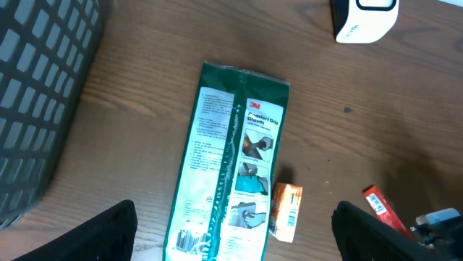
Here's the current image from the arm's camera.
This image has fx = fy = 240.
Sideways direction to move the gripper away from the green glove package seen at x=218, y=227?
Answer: Right.
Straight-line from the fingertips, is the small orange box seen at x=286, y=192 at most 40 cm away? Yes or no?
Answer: Yes.
